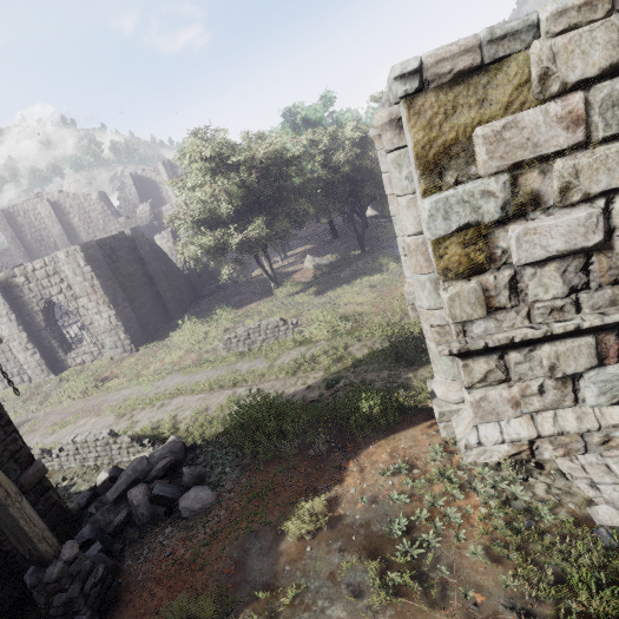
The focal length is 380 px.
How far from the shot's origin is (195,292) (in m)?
28.6

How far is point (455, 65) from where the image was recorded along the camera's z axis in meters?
4.34

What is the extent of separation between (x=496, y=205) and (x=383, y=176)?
21.8ft

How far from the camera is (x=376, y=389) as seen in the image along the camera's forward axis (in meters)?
8.84

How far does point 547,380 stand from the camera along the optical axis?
579 cm

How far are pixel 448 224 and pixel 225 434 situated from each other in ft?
24.2

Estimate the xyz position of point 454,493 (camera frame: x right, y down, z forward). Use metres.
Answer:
(2.21, 2.81, 5.81)

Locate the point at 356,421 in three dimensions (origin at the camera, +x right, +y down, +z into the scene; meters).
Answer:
(0.98, 2.33, 7.89)

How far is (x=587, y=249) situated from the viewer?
16.1ft

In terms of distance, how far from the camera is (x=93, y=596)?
18.9 ft

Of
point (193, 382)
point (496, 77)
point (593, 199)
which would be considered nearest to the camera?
point (496, 77)

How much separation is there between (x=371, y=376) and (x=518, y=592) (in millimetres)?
5526

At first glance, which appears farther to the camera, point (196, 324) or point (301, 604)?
point (196, 324)

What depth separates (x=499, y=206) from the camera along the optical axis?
4846 mm

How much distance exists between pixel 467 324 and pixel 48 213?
42.7m

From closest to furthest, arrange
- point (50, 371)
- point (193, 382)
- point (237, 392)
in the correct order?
point (237, 392)
point (193, 382)
point (50, 371)

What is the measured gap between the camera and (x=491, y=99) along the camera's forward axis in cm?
447

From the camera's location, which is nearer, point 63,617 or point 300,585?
point 300,585

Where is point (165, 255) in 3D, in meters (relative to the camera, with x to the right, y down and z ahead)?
(-9.95, -3.75, 25.87)

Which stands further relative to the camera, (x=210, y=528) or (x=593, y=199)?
(x=210, y=528)

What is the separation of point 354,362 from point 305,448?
319cm

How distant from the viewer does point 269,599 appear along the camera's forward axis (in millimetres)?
5148

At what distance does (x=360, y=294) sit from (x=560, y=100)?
12.5m
